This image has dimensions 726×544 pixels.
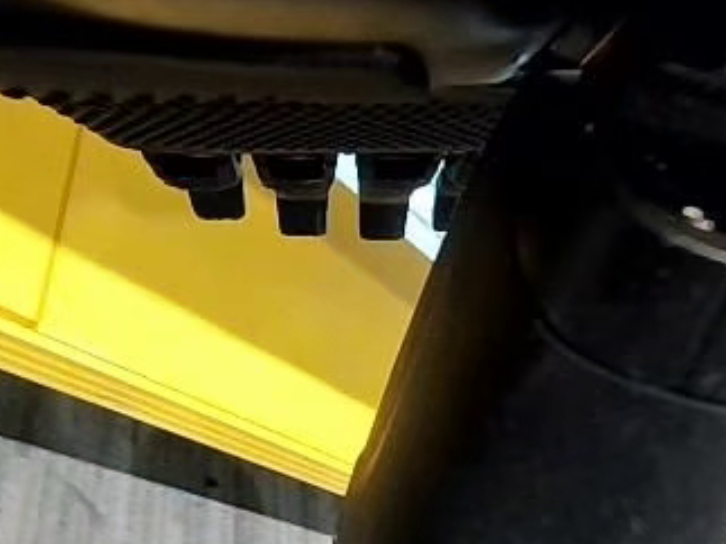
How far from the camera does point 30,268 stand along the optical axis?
459 millimetres

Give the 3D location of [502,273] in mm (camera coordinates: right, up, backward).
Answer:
(14, 0, -70)

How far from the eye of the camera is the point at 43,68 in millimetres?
66

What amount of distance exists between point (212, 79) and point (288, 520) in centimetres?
79.2

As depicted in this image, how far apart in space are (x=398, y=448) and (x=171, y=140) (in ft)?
0.17

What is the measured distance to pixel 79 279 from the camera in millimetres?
488

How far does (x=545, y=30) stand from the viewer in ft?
0.20

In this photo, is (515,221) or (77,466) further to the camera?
(77,466)

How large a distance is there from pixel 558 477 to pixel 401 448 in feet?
0.06

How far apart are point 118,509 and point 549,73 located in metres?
0.67

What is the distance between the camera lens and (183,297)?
1.852 ft

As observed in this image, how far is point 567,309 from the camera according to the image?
6.6cm

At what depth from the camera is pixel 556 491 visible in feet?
0.24

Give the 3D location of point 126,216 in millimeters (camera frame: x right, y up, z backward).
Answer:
(-194, 45, -555)

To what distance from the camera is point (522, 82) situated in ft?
0.23

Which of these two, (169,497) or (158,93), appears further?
(169,497)

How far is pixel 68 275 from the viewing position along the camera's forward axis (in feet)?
1.58

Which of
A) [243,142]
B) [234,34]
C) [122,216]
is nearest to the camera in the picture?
[234,34]

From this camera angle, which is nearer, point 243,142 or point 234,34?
point 234,34

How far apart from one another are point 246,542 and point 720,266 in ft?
2.46

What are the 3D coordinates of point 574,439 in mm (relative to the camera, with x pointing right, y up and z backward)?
(22, -18, -71)

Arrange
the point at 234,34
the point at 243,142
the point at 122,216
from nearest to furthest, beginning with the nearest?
the point at 234,34
the point at 243,142
the point at 122,216
